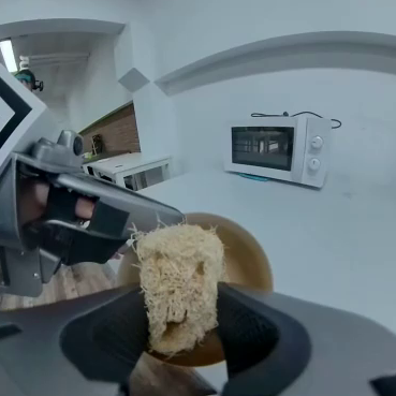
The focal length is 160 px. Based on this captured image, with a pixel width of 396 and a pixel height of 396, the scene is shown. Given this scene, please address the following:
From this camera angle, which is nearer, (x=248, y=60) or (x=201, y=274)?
(x=201, y=274)

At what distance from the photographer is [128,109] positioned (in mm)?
2014

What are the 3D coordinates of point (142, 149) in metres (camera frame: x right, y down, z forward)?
(-0.632, -0.560, 1.751)

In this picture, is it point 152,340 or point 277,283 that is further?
point 277,283

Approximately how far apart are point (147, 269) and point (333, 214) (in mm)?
500

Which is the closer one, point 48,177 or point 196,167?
point 48,177

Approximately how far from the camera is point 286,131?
21.20 inches

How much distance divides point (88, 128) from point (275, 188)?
431.1cm

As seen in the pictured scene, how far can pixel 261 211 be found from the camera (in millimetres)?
432

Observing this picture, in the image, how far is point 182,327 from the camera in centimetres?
8.3

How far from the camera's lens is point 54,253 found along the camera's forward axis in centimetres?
9.4

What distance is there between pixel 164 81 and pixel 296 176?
1.42 m

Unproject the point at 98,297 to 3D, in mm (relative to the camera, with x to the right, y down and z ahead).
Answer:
(-47, 48, 61)

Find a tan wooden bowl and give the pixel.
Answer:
(248,257)

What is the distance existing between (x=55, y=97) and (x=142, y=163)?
227.51 inches

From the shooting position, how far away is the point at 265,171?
0.65 m

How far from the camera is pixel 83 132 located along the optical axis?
360.4 cm

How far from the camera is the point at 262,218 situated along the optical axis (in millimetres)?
402
